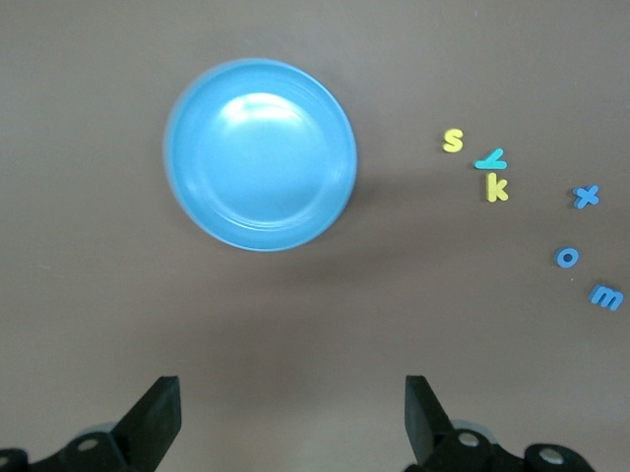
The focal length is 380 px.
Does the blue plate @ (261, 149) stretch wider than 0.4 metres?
No
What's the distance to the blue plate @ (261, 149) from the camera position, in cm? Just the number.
41.0
